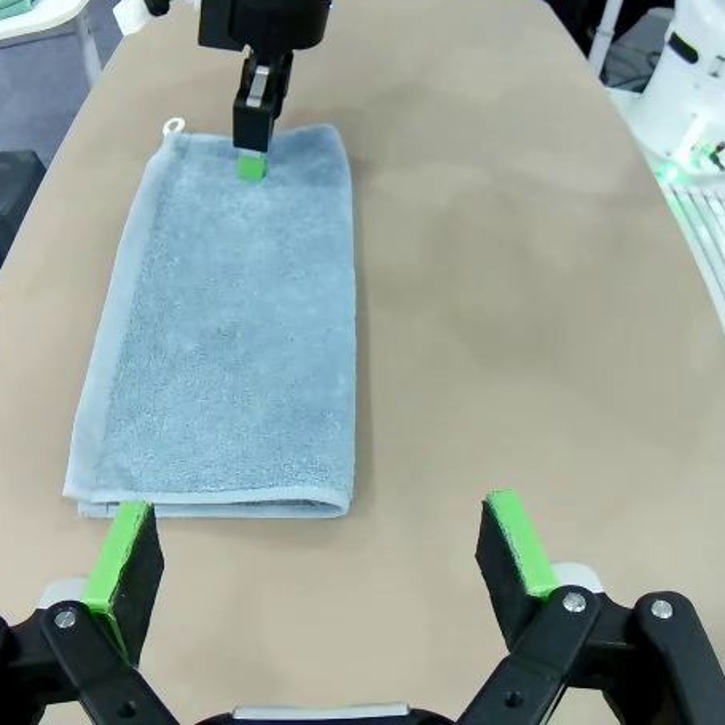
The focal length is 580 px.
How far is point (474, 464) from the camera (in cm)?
34.1
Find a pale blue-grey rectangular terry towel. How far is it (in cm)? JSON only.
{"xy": [215, 413], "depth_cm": 35.8}
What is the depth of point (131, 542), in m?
0.111
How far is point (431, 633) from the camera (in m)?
0.286
